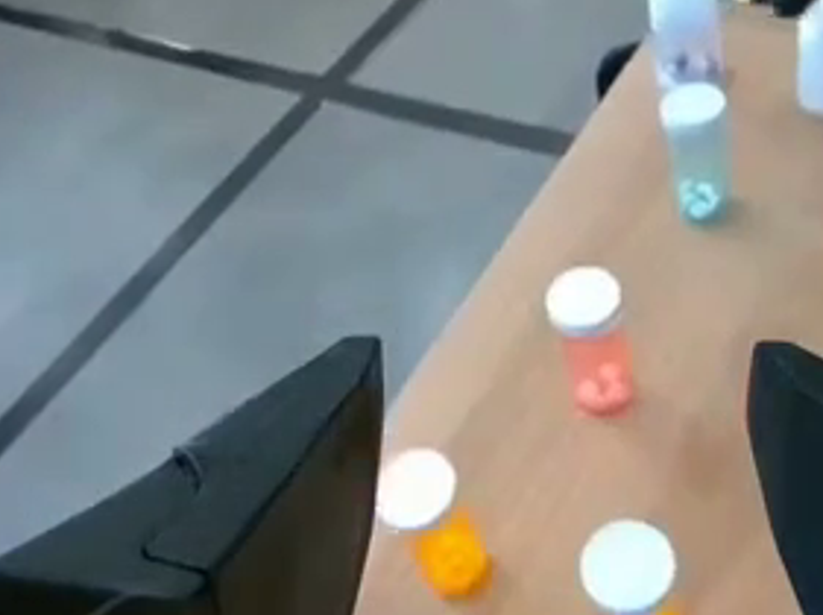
Q: Give me the range from the camera to the orange bottle at (417,487). Reply in plain English.
A: I'd say 0.294 metres.
Q: the depth at the pink medicine bottle at (587,291)? Reply in plain English.
A: It's about 0.334 metres away.
Q: Quick check: width of the white cap at (625,566)? Reply in plain English.
A: Something like 0.025 metres.
